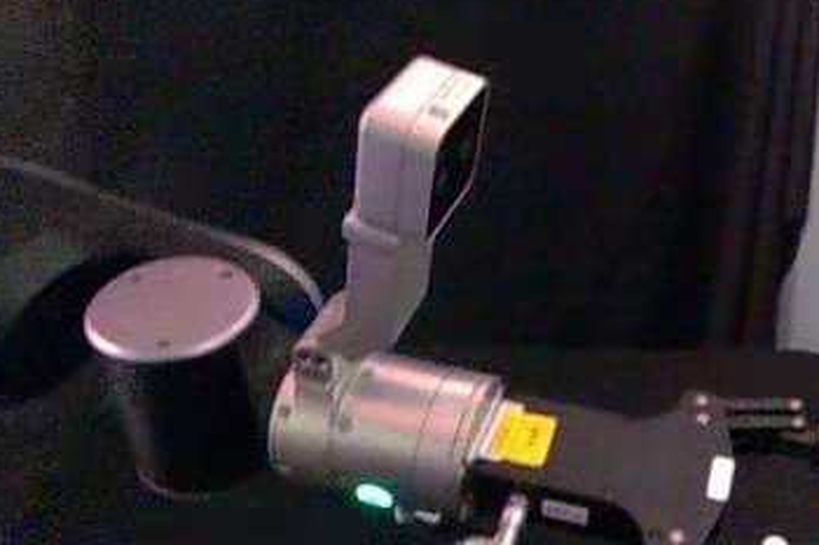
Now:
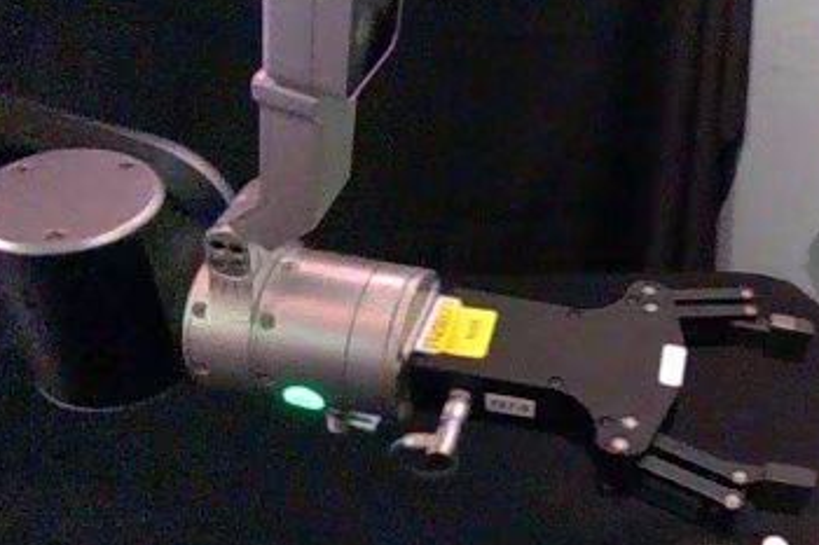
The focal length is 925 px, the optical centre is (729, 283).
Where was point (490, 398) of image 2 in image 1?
[546, 504]
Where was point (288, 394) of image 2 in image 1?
[361, 491]
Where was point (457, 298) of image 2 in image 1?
[520, 404]
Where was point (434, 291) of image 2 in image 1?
[498, 396]
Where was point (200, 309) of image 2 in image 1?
[285, 412]
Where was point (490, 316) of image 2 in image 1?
[549, 424]
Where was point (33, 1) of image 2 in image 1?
[153, 83]
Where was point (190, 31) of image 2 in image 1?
[289, 110]
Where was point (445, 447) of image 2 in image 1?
out of view
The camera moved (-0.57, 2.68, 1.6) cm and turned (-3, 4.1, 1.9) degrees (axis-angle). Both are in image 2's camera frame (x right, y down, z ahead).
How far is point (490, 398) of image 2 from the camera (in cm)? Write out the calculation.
Same point in image 1: (546, 504)
Lens distortion: small
Without the rotation = (546, 504) rotated by (3, -4.1, -1.9) degrees = (485, 464)
Shift in y = 464 - 398 = 66 px
Pixels from centre = 464 - 283 = 181 px
Depth = (focal length · move down - pixels from centre · move ahead) / shift = (925 · 2.68 - 181 · 1.6) / 66 = (2479 - 289.6) / 66 = 2189.4 / 66 = 33.2 cm
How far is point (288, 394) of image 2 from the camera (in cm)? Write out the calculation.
Same point in image 1: (361, 491)
Lens distortion: small
Without the rotation = (361, 491) rotated by (3, -4.1, -1.9) degrees = (293, 460)
Shift in y = 460 - 394 = 66 px
Pixels from centre = 460 - 283 = 177 px
Depth = (focal length · move down - pixels from centre · move ahead) / shift = (925 · 2.68 - 177 · 1.6) / 66 = (2479 - 283.2) / 66 = 2195.8 / 66 = 33.3 cm
